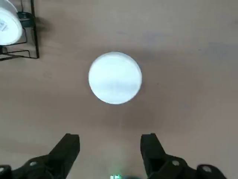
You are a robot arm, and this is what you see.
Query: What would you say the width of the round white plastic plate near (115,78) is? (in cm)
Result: 17cm
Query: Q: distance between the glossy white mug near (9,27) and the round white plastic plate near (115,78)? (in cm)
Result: 30cm
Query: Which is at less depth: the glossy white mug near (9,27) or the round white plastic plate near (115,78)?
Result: The glossy white mug
